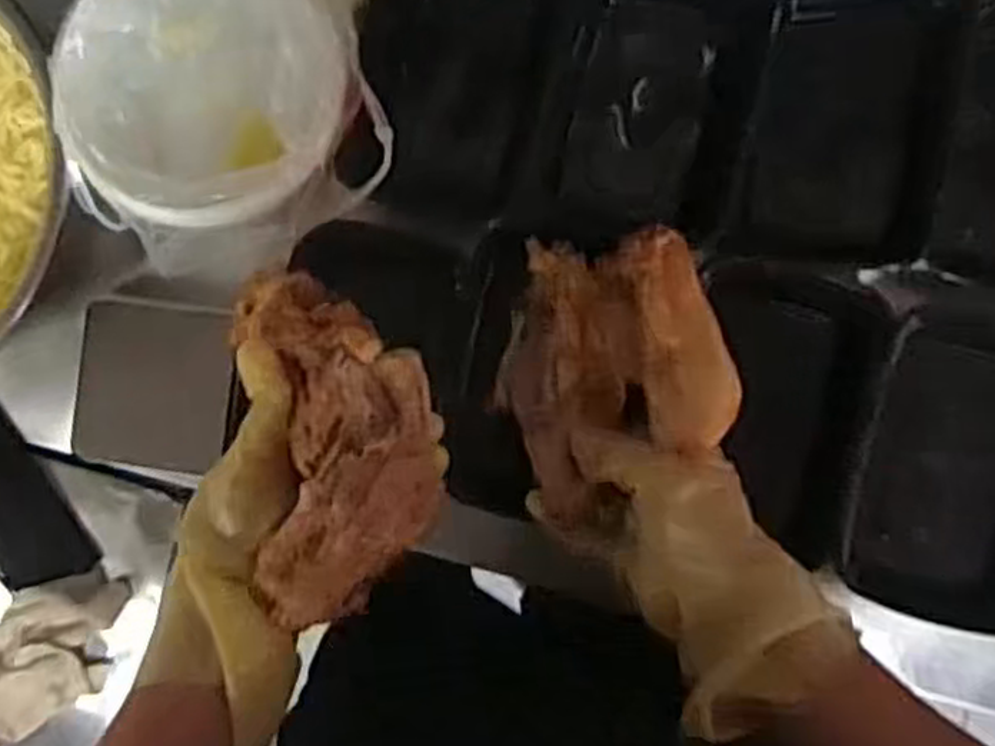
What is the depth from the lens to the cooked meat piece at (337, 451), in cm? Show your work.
Edge pixels: (298, 271), (326, 625)
True size across the line of sight ≈ 20.2 cm
Apparent size = √((326 - 298)² + (625 - 271)²) = 355 px
Focal length ≈ 1020 px
Depth = focal length · true size / apparent size = 1020 · 20.2 / 355 = 58.0 cm
